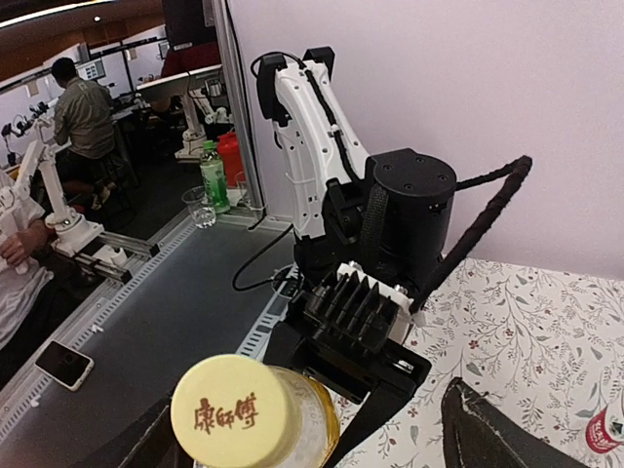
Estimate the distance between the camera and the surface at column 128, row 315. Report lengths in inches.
24.8 in
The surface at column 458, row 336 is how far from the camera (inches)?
20.3 in
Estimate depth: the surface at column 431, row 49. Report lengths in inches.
20.6 in
